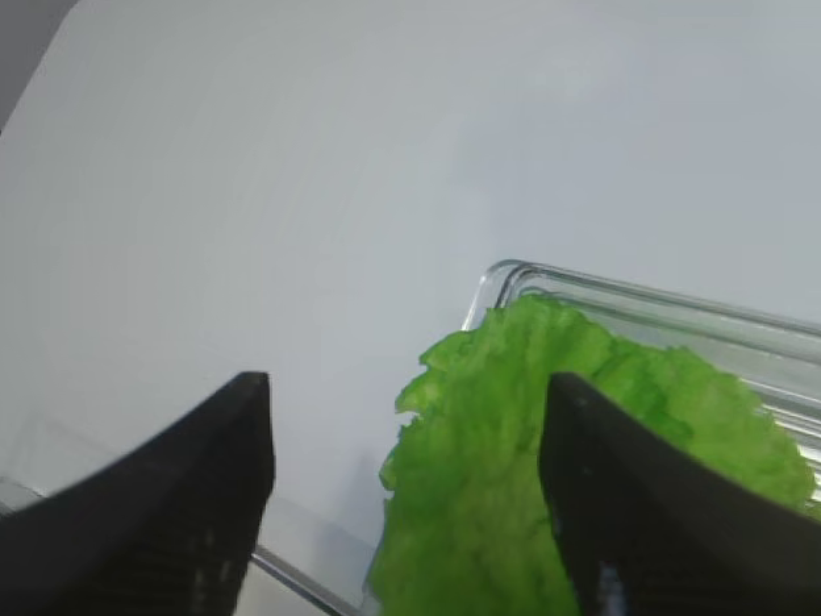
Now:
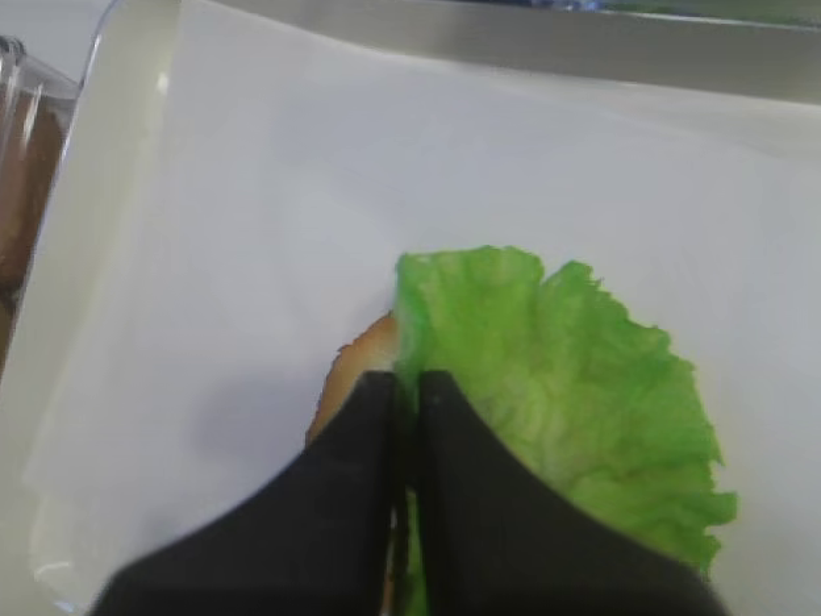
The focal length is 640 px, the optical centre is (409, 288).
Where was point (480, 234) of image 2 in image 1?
out of view
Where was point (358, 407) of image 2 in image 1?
on the gripper
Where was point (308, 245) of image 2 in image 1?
out of view
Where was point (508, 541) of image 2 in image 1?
on the gripper
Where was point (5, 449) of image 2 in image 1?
out of view
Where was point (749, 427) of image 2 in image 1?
out of view
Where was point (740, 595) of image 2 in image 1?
out of view
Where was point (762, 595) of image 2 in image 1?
out of view
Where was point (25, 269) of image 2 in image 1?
out of view
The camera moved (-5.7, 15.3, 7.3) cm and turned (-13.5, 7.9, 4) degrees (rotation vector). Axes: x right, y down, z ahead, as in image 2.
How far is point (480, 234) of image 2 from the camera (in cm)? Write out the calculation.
Match in image 1: out of view, so can't triangulate
Depth ≈ 20.1 cm
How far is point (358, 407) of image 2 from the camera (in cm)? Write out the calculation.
Match in image 1: it moves with the camera, so can't triangulate
Depth ≈ 10.1 cm
